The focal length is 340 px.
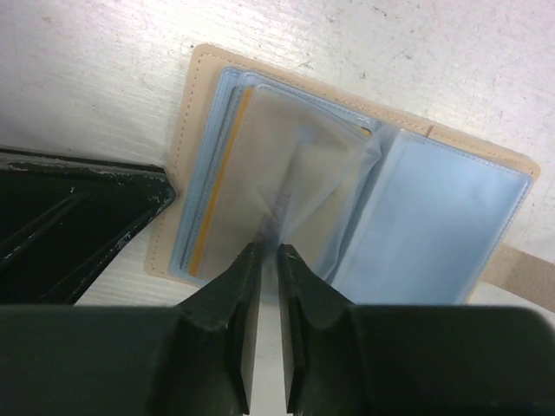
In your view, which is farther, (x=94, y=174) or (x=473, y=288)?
(x=473, y=288)

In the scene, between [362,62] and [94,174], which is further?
[362,62]

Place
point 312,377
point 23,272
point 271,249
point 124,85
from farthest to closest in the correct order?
1. point 271,249
2. point 124,85
3. point 23,272
4. point 312,377

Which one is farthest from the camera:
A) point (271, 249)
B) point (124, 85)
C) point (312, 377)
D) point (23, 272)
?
point (271, 249)

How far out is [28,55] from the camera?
0.423 feet

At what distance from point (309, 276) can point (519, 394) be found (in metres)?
0.07

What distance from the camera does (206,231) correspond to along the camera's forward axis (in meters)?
0.15

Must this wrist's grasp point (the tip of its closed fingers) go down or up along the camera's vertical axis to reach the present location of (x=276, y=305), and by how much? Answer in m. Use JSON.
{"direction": "down", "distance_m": 0.031}

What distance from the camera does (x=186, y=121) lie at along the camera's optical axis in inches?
5.56

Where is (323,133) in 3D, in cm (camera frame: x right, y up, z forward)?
(2.0, 3.0, 14.3)

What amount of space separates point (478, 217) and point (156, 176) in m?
0.15

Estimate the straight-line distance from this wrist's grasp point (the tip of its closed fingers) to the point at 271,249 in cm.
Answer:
0.6

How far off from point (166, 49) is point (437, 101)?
0.12 meters

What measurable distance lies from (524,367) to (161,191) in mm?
125

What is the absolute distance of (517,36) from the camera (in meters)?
0.14

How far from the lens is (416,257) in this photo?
6.38 inches

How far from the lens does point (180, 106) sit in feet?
0.46

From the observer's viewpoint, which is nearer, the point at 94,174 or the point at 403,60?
the point at 94,174

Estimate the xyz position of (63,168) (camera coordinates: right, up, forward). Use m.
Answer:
(-0.066, 0.012, 0.106)

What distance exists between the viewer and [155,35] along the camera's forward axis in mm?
130

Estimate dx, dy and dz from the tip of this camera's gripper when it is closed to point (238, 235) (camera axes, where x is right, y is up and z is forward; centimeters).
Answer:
(-1.4, 0.6, 0.5)

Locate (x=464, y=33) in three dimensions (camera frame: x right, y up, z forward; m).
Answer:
(0.078, 0.071, 0.139)

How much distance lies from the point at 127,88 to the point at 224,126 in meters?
0.04

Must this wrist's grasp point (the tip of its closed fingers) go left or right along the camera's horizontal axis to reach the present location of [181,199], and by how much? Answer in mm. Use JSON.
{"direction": "left", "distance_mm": 39}

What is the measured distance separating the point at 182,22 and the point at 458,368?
141mm

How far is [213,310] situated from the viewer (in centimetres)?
7.5

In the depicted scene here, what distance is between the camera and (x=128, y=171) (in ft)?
0.40
